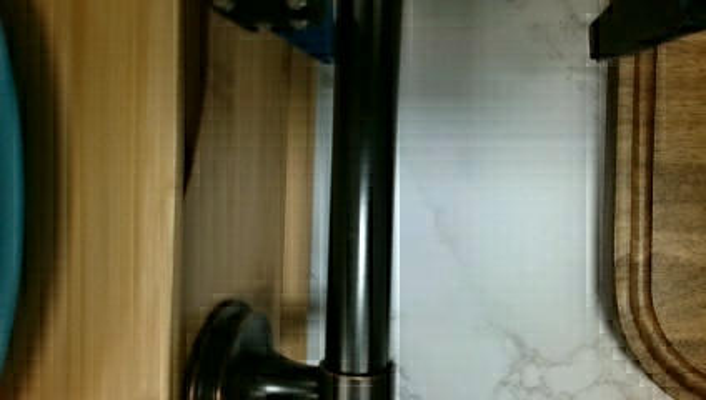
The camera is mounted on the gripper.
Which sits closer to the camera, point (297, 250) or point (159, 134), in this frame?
Point (159, 134), I think.
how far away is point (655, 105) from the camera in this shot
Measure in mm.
212 mm.
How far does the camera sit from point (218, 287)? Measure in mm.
It's about 171 mm away.
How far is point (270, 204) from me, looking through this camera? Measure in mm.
Somewhere near 214 mm.
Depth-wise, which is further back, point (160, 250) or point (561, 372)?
point (561, 372)
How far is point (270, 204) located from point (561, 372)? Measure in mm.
It's about 152 mm.
